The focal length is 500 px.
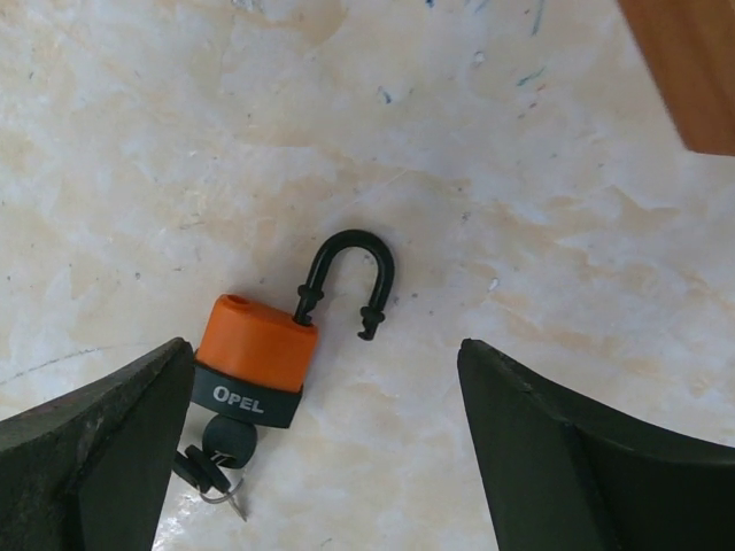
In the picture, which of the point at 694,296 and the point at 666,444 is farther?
the point at 694,296

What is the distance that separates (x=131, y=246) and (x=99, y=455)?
12.5cm

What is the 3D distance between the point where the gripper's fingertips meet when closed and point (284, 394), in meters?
0.05

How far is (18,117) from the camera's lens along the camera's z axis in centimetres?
17.7

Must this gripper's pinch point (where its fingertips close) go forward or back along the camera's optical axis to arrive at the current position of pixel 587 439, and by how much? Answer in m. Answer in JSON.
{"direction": "back", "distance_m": 0.071}

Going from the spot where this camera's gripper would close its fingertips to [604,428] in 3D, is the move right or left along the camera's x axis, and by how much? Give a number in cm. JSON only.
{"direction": "right", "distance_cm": 5.0}

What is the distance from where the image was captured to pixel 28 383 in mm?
209

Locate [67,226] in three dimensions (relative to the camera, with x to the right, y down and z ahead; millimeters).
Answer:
(-119, -19, 189)

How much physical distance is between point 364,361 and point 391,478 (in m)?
0.06

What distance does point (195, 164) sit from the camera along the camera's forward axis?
0.18 m

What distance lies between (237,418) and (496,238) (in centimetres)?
12.3

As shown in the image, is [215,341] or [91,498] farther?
[215,341]

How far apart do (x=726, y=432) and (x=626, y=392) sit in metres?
0.05

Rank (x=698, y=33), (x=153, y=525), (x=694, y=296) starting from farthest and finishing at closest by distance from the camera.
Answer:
1. (x=694, y=296)
2. (x=698, y=33)
3. (x=153, y=525)

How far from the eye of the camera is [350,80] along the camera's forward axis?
178 millimetres

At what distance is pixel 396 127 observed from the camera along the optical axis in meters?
0.18

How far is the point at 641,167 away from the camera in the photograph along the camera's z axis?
19.1cm

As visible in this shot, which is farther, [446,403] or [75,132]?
[446,403]

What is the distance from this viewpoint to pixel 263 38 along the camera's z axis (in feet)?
0.56

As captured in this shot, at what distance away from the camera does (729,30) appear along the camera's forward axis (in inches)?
5.43

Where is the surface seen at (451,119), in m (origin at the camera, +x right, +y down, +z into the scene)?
(0.030, -0.057, 0.183)

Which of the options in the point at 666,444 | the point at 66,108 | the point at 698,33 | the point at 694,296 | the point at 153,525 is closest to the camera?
the point at 666,444

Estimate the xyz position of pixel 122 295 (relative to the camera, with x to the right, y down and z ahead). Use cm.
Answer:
(-10.1, 0.8, 19.8)

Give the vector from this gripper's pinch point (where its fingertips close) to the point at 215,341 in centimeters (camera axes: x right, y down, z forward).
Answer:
(-4.6, 0.3, 3.6)

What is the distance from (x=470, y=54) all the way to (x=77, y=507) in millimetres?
173

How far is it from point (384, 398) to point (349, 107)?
4.76 inches

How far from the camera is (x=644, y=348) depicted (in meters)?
0.21
